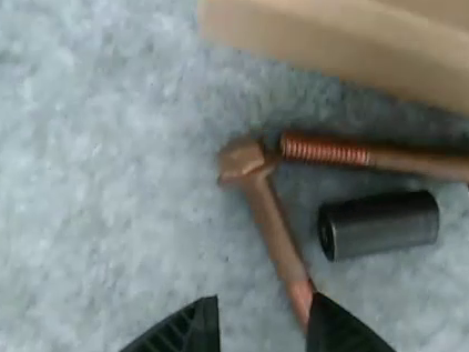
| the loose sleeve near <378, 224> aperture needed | 18 mm |
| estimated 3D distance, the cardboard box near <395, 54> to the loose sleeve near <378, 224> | 64 mm |
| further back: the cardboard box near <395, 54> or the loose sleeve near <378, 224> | the loose sleeve |
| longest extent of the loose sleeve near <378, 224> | 37 mm |
